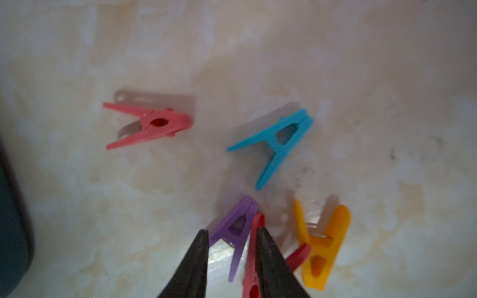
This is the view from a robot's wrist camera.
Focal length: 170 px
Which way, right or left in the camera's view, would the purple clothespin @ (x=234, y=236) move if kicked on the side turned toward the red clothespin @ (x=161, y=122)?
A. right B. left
A. right
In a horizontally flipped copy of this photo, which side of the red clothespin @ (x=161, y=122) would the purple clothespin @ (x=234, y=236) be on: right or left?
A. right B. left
B. left
